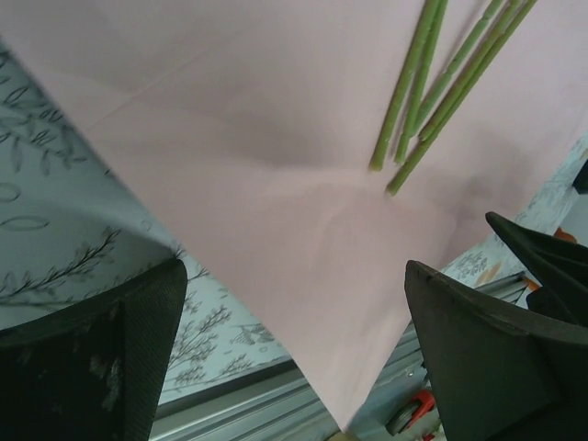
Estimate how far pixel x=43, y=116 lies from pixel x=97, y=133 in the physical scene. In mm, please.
I get 14 mm.
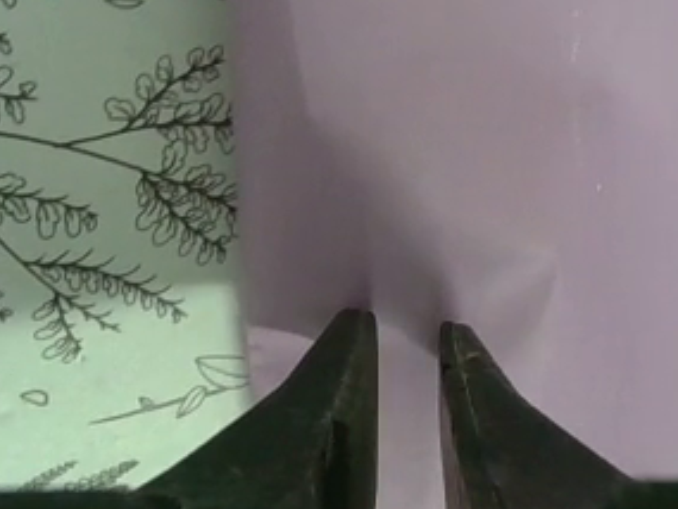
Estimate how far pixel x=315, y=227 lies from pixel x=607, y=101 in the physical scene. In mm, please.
I get 64 mm.
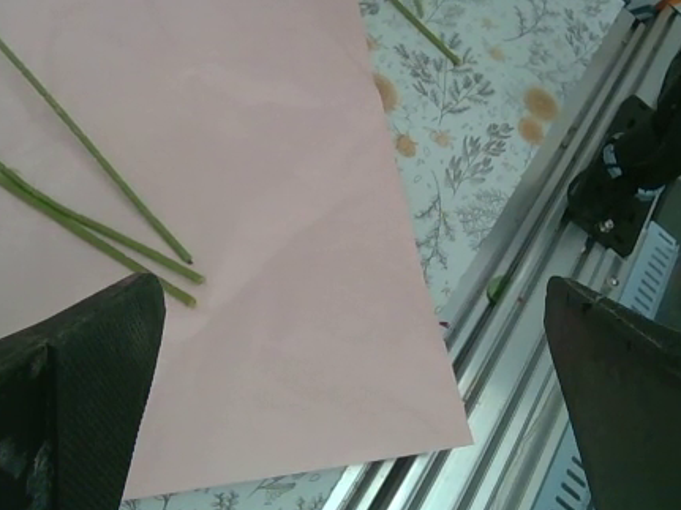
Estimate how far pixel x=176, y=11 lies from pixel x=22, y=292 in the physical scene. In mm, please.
I get 251 mm.
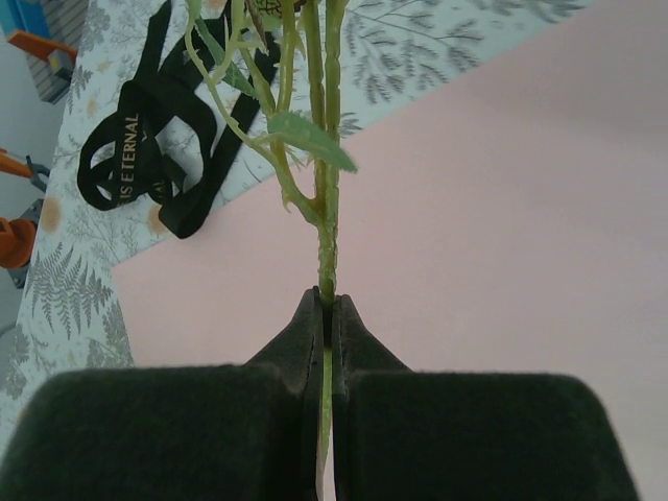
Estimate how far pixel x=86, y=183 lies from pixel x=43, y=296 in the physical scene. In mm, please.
I get 166 mm.
